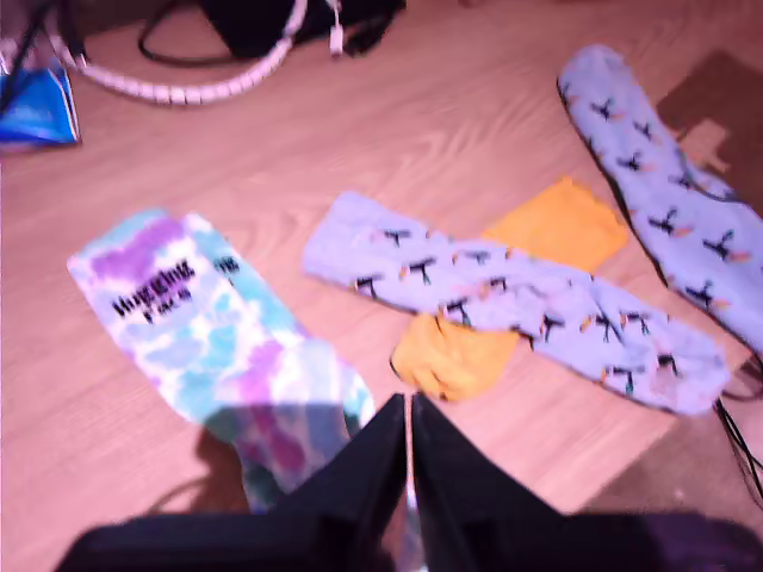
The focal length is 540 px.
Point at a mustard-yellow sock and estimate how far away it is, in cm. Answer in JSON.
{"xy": [460, 355], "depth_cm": 35.0}
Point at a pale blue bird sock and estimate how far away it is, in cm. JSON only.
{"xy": [514, 297], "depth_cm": 36.8}
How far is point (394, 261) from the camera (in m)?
0.385
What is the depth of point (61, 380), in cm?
33.5
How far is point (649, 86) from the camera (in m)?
0.521
